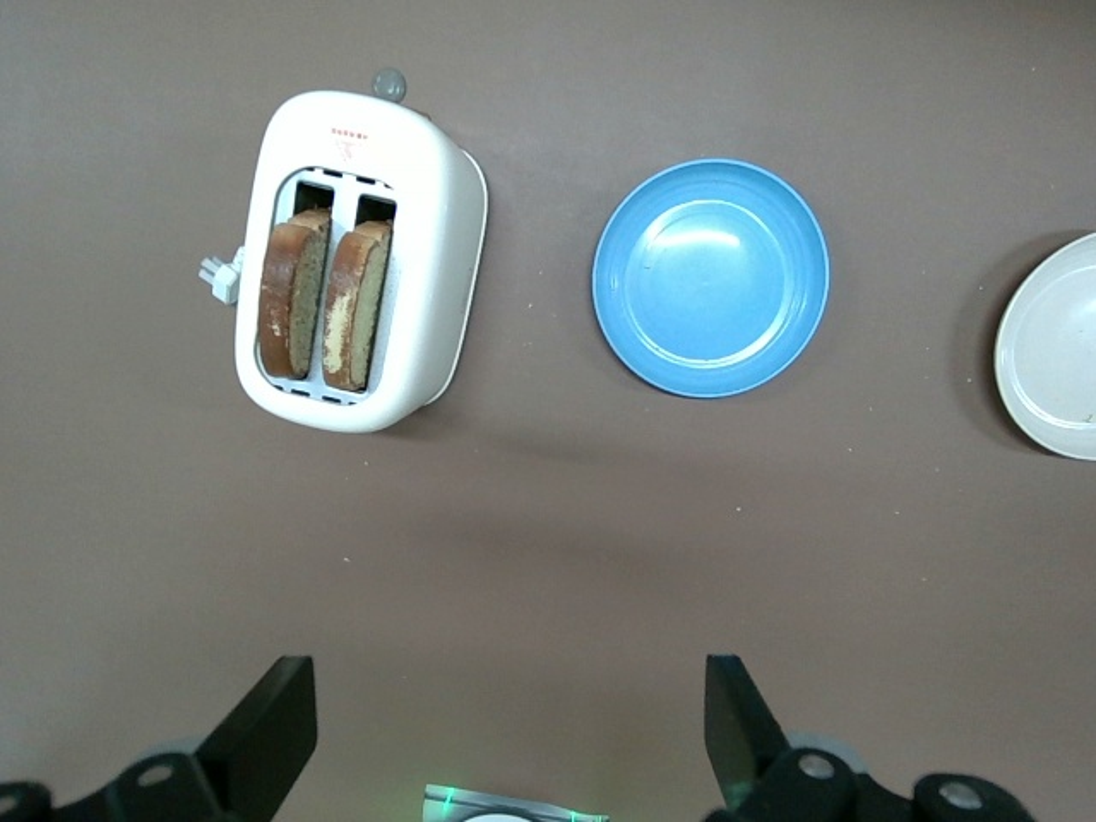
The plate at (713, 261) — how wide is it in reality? 0.197 m.
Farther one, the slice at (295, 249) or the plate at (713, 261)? The plate.
